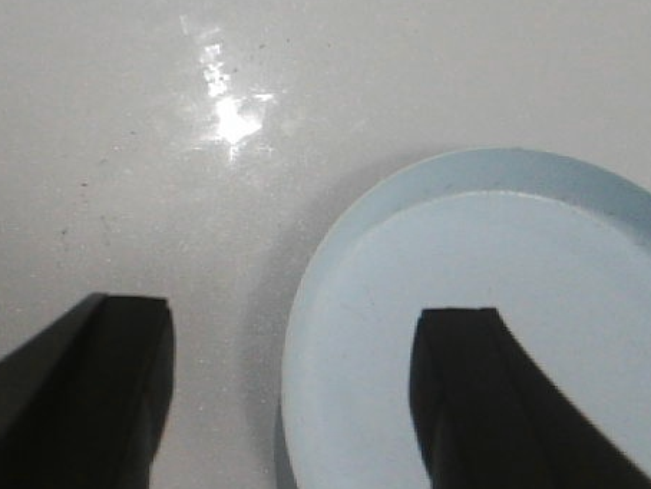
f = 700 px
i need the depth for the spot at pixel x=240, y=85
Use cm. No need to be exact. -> Its depth is about 31 cm.
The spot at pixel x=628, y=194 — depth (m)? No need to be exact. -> Approximately 0.30 m.
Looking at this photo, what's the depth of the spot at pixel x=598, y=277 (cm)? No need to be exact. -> The depth is 30 cm.
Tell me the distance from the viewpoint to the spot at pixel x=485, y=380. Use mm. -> Looks like 96 mm.
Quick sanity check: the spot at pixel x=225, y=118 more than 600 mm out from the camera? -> No.
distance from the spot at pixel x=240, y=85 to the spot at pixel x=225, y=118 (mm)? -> Just about 18 mm.
